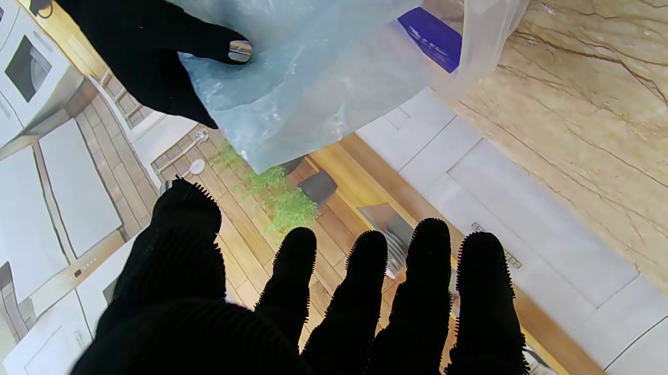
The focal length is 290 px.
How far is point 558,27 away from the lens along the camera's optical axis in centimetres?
19.5

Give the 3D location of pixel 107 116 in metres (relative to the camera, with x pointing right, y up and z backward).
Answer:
(-0.506, 0.160, -0.640)

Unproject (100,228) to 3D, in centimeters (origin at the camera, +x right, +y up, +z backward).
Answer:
(-44.2, -7.7, -53.2)

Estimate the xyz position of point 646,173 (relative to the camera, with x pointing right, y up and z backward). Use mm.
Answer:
(240, 11, -224)

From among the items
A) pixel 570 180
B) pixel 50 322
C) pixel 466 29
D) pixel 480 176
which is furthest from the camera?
pixel 50 322

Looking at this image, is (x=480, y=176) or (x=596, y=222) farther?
(x=480, y=176)

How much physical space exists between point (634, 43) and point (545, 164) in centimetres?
19.2

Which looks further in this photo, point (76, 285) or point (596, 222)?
point (76, 285)

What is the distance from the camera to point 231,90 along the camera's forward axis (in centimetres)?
19.2

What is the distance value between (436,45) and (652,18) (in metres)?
0.133

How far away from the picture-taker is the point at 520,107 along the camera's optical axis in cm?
29.2

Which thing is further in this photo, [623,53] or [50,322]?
[50,322]

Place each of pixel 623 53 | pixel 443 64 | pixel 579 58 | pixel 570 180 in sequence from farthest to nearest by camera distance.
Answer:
1. pixel 570 180
2. pixel 443 64
3. pixel 579 58
4. pixel 623 53

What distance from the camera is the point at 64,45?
0.681 meters

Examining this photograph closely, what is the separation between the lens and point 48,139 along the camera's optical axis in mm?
661

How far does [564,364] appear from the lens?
13.90 inches

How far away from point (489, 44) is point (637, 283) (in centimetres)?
39.0

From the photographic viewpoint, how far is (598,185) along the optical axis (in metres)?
0.282

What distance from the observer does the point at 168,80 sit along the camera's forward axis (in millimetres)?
212

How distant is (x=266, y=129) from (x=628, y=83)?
0.229 meters

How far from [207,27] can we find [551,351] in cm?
50.3

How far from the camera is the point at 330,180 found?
0.475 meters

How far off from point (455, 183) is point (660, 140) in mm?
240
